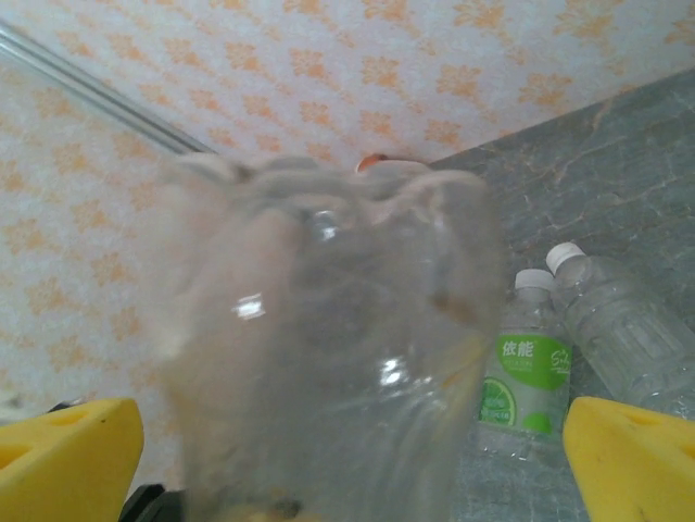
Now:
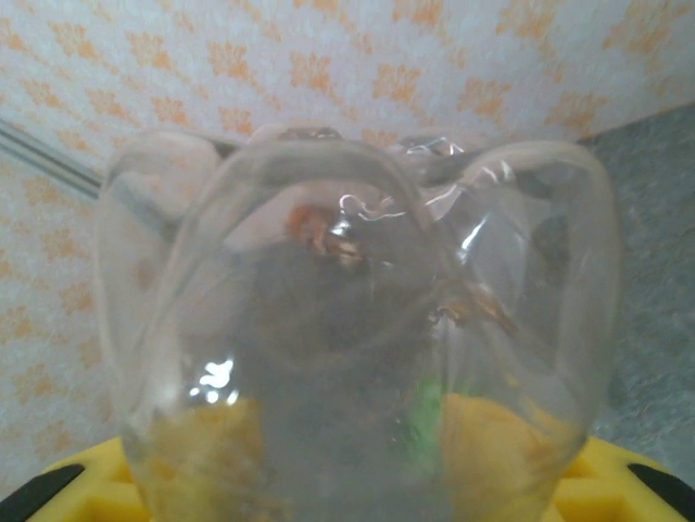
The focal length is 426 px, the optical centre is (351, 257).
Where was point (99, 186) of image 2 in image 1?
[179, 140]
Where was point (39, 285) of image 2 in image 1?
[129, 234]
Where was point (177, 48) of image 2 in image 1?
out of view
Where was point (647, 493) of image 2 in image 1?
on the gripper
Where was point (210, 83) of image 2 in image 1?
[281, 21]
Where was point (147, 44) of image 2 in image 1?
out of view
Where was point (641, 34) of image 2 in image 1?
out of view
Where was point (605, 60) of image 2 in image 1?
out of view
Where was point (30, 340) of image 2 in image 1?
[123, 284]
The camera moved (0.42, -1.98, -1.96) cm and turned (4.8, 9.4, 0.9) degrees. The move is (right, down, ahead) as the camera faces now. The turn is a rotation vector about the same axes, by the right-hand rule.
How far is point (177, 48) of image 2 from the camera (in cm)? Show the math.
Match in image 1: out of view, so can't triangulate
Estimated depth ≈ 46.9 cm
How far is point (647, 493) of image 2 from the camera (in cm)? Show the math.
Match in image 1: it moves with the camera, so can't triangulate
Estimated depth ≈ 5.6 cm
